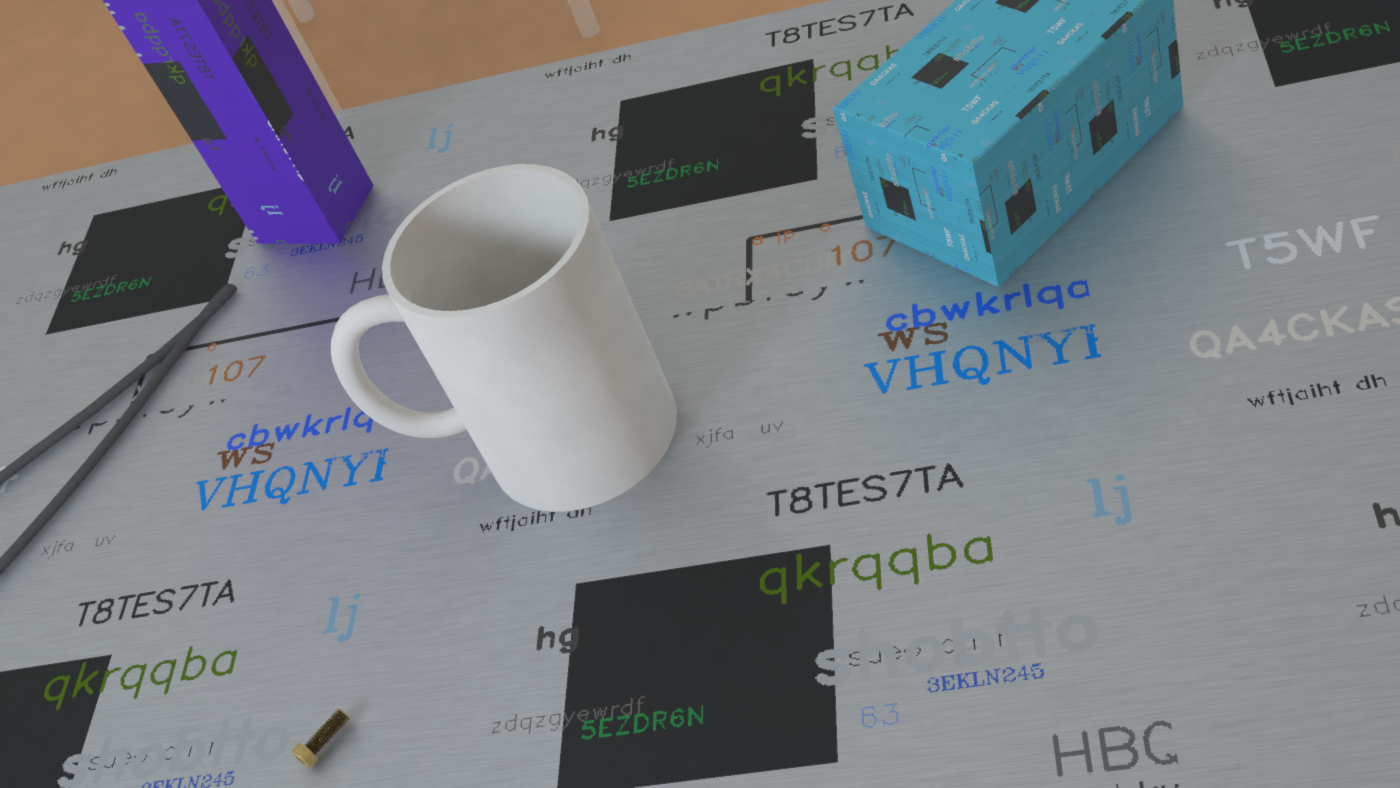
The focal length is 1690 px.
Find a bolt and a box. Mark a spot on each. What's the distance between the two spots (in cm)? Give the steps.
Bolt: pixel (319, 739), depth ≈ 58.8 cm
Box: pixel (1007, 122), depth ≈ 61.6 cm
Difference in the image plane ≈ 32.8 cm
Depth difference = 61.6 - 58.8 = 2.8 cm
Straight-line distance = sqrt(difference in the image plane^2 + depth difference^2) = sqrt(32.8^2 + 2.8^2) = 32.9 cm
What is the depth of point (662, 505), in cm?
62.5
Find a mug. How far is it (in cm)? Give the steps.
Position in the image: (528, 354)
Edge pixels: (425, 201), (559, 511)
Apparent size = sqrt((559 - 425)^2 + (511 - 201)^2) = 338 px
True size ≈ 12.5 cm
Depth = focal length * true size / apparent size = 1690 * 12.5 / 338 = 62.5 cm
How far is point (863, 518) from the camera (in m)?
0.595
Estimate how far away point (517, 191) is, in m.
0.617
